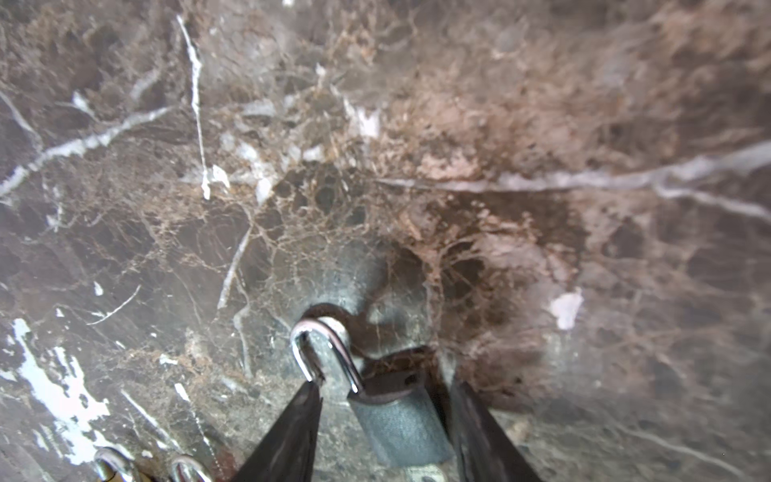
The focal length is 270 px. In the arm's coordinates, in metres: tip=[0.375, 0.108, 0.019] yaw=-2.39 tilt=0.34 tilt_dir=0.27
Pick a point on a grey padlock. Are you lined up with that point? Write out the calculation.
Grey padlock: pixel (400, 426)
Where the gripper would land: (381, 393)
Offset right in the picture ≈ 0.007 m
Offset up in the picture ≈ -0.010 m
Picture right, in the arm's axes = (cos(yaw), sin(yaw)) = (cos(-2.39), sin(-2.39)) = (-0.731, -0.683)
Picture up, in the arm's axes = (-sin(yaw), cos(yaw)) = (0.683, -0.731)
Move = offset right × picture right + offset up × picture up = 0.007 × (-0.731, -0.683) + (-0.010) × (0.683, -0.731) = (-0.012, 0.003) m
Goal = tip + move = (0.375, 0.108) + (-0.012, 0.003) = (0.363, 0.111) m
Distance to move = √((-0.012)² + 0.003²) = 0.012 m
Lined up (within 0.02 m)? 0.012 < 0.02, so yes
